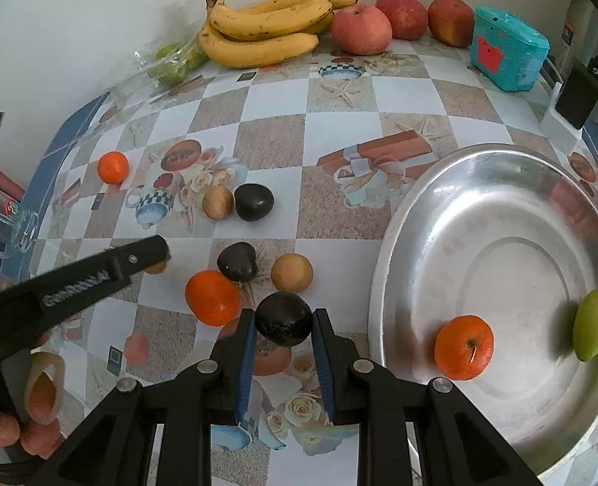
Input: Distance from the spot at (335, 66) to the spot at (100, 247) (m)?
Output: Roughly 0.335 meters in a straight line.
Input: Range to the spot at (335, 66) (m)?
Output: Around 0.253 meters.
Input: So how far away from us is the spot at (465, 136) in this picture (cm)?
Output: The camera is 18.8 centimeters from the spot at (465, 136).
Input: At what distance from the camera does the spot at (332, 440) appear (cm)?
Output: Depth: 13.1 centimeters.
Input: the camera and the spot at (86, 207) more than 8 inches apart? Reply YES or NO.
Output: YES
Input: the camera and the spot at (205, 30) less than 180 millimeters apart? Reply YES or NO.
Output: NO
